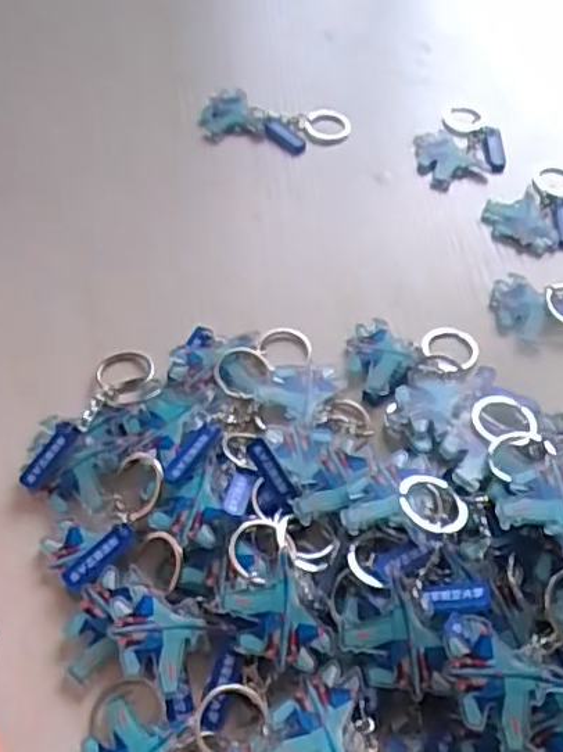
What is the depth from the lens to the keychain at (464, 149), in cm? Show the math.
Opposite edges: (415, 158), (501, 133)
True size across the view ≈ 5.1 cm
Size in the image = √((501 − 415)² + (158 − 133)²) = 90 px
Focal length ≈ 770 px
Depth = focal length × true size ÷ size in the image = 770 × 5.1 ÷ 90 = 43.6 cm
